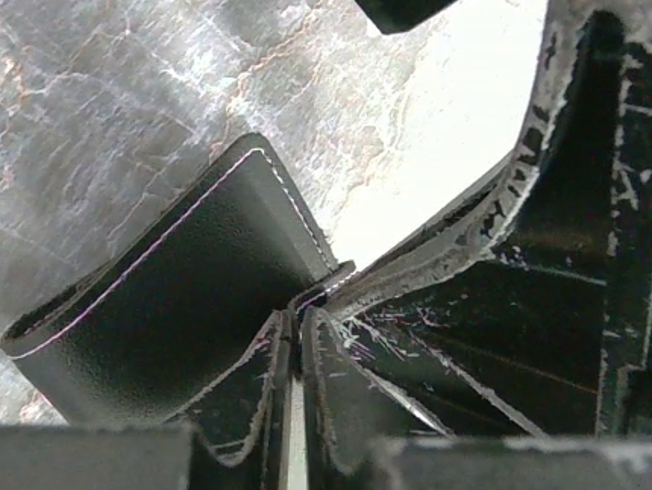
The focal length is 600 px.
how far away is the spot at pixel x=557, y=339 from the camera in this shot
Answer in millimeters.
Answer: 103 millimetres
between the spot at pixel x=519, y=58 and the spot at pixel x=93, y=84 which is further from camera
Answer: The spot at pixel x=519, y=58
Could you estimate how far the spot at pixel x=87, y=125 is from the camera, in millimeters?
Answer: 128 millimetres
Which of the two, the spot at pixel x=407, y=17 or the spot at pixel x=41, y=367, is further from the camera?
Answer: The spot at pixel x=407, y=17
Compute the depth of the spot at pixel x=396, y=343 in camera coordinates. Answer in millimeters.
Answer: 134 millimetres
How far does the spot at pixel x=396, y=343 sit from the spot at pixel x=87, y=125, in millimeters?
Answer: 83 millimetres
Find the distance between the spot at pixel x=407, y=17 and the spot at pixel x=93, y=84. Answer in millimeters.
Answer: 72 millimetres
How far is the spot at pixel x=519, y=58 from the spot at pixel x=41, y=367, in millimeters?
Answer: 190 millimetres
